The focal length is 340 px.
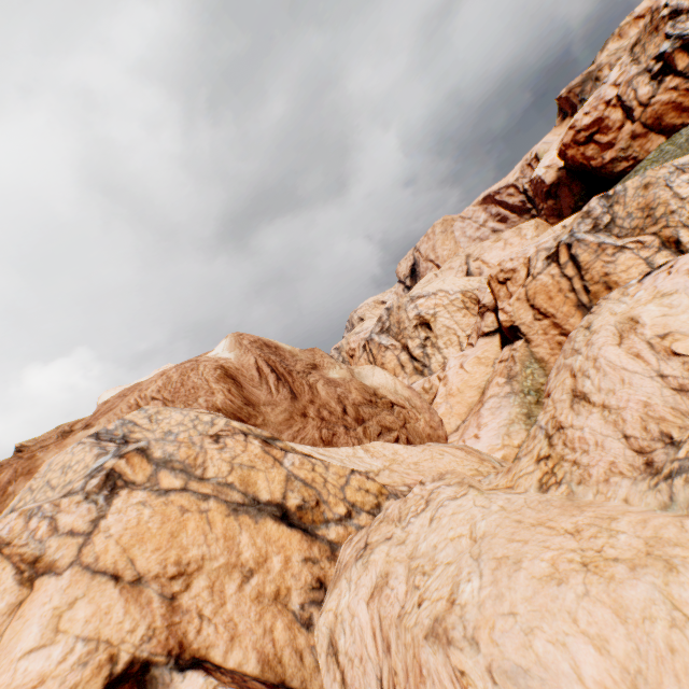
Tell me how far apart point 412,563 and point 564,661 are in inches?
101

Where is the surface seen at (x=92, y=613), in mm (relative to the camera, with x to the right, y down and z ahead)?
(-3598, 3828, 4910)

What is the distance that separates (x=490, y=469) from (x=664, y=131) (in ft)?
183

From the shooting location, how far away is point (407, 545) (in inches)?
231

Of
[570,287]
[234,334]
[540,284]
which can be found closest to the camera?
[234,334]

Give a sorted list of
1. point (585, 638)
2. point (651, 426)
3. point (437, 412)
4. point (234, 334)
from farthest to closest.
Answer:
point (437, 412)
point (234, 334)
point (651, 426)
point (585, 638)

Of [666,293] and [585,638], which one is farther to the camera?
[666,293]

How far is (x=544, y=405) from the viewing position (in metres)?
6.46

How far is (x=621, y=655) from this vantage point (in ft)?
9.34

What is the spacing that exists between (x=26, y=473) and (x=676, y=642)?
50.5 feet

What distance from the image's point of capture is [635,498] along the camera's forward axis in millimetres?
4277

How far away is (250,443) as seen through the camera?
31.7ft

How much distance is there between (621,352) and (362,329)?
2095 inches

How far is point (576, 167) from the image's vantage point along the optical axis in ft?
181

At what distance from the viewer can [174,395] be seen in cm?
1298

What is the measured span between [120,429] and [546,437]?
1016cm

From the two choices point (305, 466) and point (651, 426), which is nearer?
point (651, 426)

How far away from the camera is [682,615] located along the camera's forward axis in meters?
2.74

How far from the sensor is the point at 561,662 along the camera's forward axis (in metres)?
2.99

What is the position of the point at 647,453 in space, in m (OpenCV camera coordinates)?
(3.97, 1.43, 4.51)

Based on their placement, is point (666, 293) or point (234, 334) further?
point (234, 334)

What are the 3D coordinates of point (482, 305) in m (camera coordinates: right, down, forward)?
(11.91, -3.38, 29.66)

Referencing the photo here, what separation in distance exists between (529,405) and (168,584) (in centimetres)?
2027
